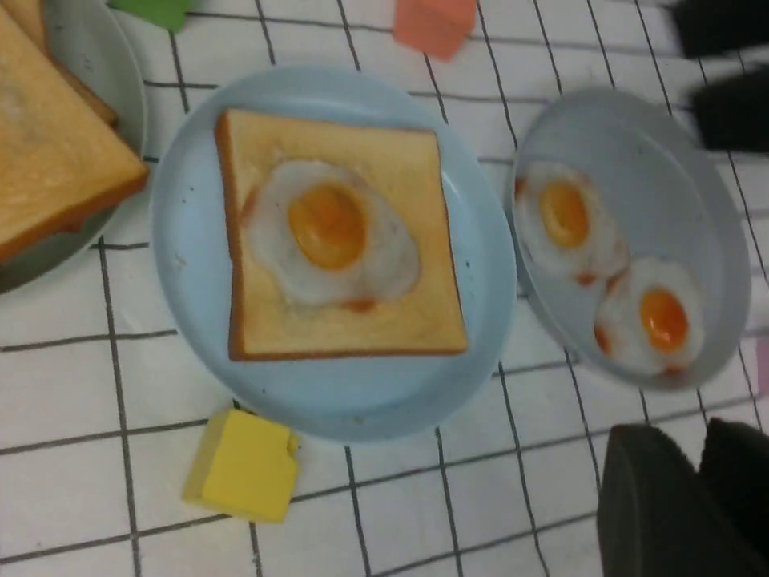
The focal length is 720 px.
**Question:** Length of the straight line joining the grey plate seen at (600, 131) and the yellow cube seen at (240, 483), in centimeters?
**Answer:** roughly 34.9 centimeters

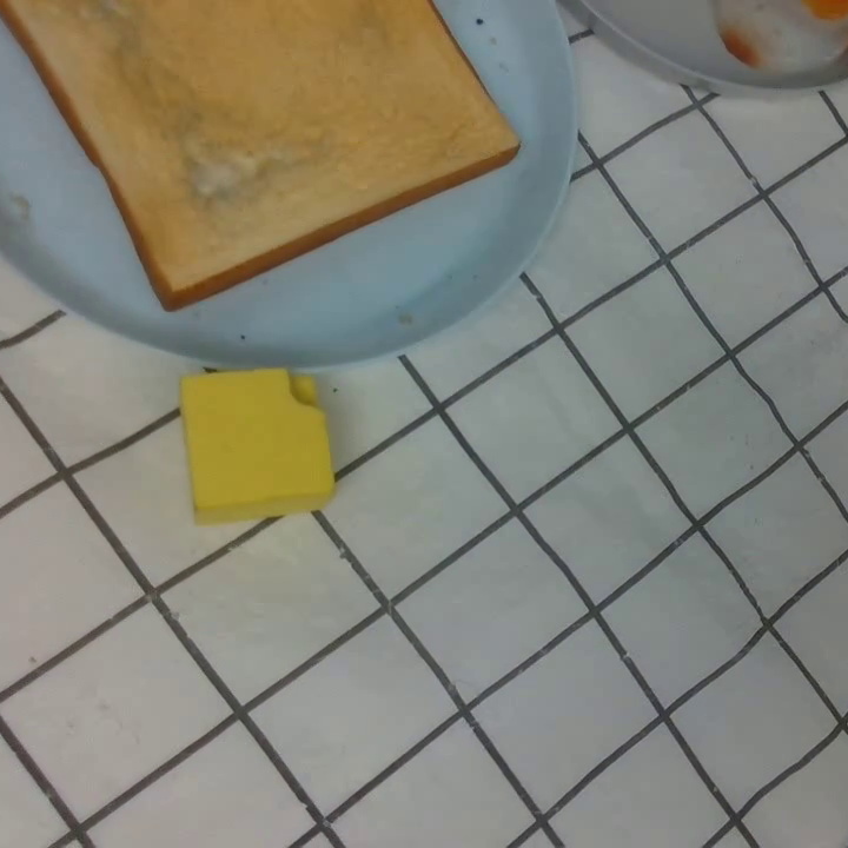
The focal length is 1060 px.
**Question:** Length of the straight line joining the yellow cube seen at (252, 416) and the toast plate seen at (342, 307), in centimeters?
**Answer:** roughly 6.3 centimeters

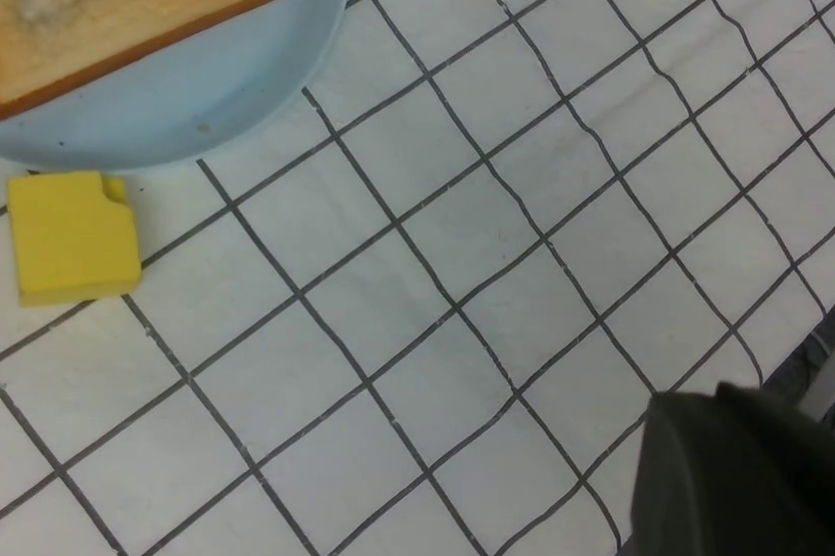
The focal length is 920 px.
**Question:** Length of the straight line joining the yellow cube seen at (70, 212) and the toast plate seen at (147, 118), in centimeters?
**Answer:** roughly 6.3 centimeters

